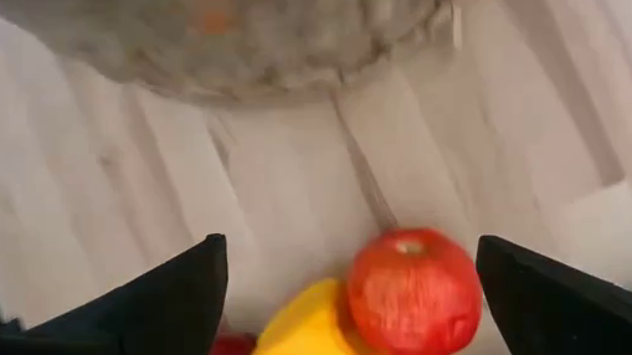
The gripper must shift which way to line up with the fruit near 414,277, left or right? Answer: right
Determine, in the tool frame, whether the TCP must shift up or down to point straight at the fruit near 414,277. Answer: down
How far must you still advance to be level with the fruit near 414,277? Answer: 76mm
